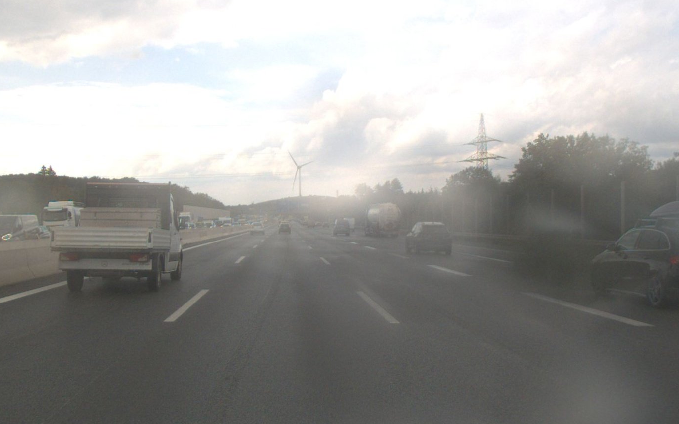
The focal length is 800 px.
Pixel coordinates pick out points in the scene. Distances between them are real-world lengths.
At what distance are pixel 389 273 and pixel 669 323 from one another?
12343 mm

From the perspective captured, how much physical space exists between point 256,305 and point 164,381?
703cm

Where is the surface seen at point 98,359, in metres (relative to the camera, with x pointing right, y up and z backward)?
(-2.62, -1.53, -8.60)

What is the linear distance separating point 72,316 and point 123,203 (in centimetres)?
504

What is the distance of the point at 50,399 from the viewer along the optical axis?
21.9 ft

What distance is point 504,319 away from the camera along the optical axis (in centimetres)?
1272

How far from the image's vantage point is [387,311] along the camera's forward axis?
13.8m

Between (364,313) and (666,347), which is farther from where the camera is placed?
(364,313)

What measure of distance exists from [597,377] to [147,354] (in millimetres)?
4842

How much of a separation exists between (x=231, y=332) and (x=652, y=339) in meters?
5.64

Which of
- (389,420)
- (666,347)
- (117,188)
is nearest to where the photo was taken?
(389,420)

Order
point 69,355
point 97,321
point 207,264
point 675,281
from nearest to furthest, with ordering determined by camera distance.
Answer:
point 69,355 < point 97,321 < point 675,281 < point 207,264

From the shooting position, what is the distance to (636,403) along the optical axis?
684 cm

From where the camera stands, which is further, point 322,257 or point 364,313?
point 322,257

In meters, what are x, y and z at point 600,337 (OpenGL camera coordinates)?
(3.45, -1.59, -10.76)

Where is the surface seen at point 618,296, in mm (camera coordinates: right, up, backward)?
(5860, -1705, -17102)

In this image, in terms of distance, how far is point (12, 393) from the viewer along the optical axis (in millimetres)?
6802

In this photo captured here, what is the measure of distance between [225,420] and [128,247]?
9040mm

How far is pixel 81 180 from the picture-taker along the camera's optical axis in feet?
55.9

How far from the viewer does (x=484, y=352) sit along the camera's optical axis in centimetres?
948

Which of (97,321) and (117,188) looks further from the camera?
(117,188)

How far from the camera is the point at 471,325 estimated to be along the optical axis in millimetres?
12201

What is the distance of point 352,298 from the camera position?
1616 centimetres
